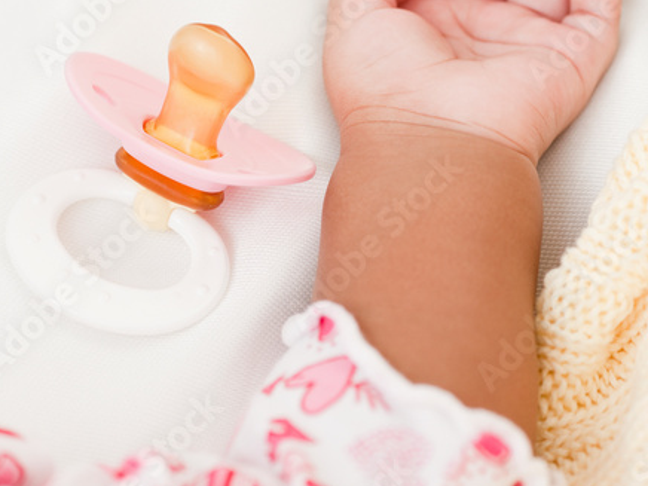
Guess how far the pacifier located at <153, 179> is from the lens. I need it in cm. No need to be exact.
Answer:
22
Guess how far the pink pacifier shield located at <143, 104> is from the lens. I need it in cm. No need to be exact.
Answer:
23
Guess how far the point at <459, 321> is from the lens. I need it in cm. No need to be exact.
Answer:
21
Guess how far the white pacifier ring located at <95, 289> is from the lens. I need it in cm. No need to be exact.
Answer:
22
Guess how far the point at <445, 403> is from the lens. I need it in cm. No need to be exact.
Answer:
19
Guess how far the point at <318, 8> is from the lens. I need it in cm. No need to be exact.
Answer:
27
